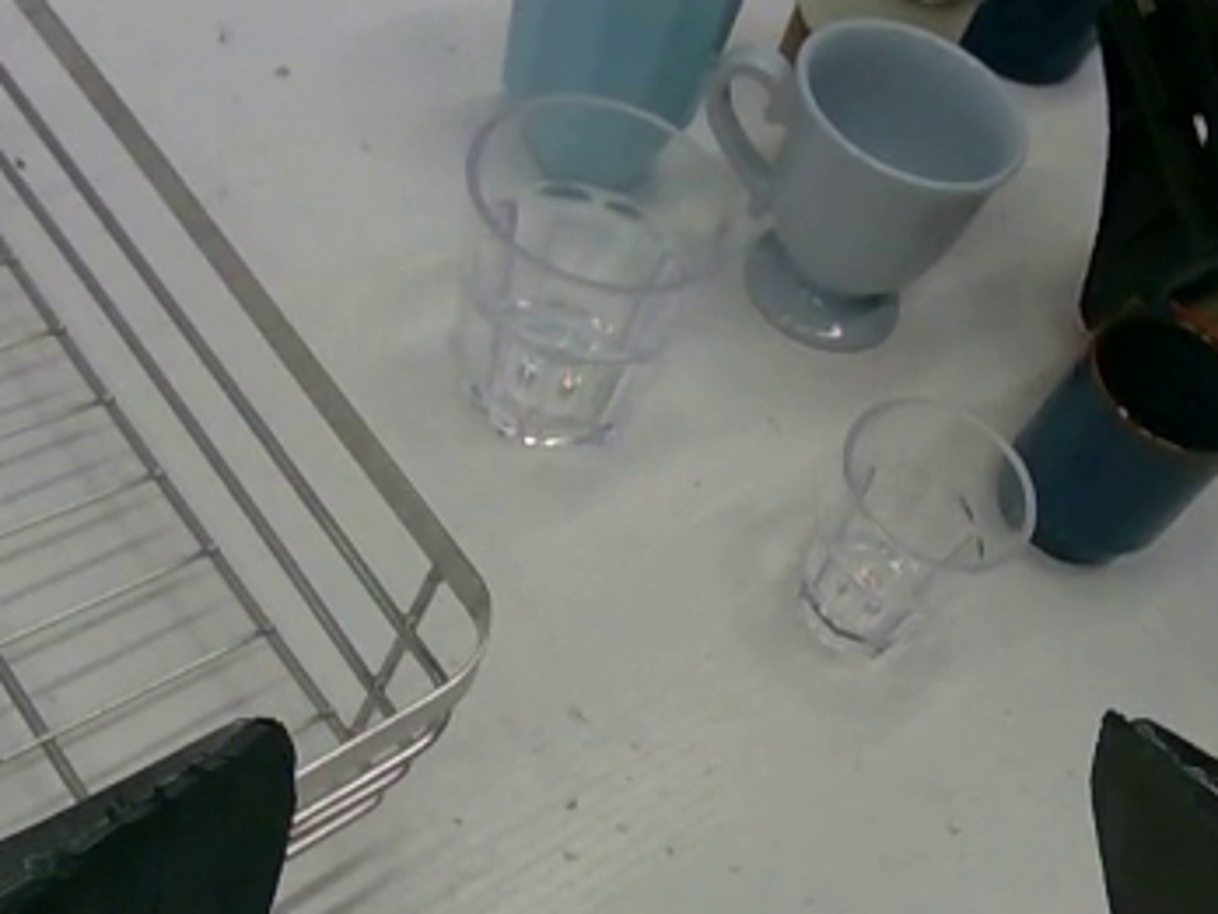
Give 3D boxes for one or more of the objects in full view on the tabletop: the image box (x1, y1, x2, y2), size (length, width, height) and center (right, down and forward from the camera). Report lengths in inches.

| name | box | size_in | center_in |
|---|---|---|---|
| clear glass cup | [802, 399, 1036, 655] | [2.6, 2.4, 2.2] | [3.7, 1.0, 17.6] |
| clear glass cup | [455, 95, 746, 445] | [3.9, 3.1, 3.4] | [-0.3, -2.4, 18.2] |

